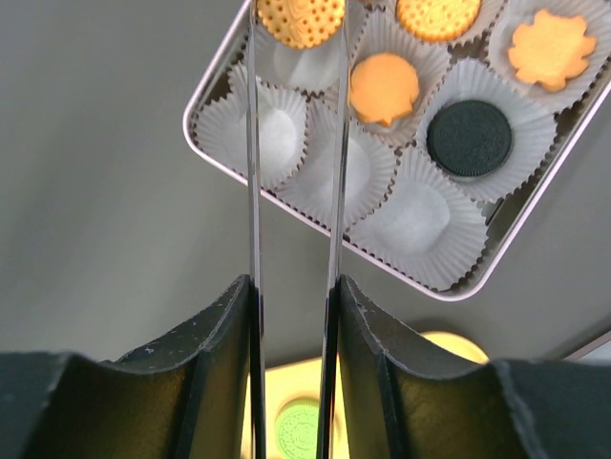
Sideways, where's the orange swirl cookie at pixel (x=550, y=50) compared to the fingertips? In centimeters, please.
right: 14.3 cm
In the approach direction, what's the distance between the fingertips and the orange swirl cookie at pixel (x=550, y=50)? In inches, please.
5.3 in
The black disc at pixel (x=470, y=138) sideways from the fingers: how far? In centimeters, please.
right: 10.1 cm
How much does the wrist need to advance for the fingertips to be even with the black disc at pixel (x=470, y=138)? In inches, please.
4.1 in
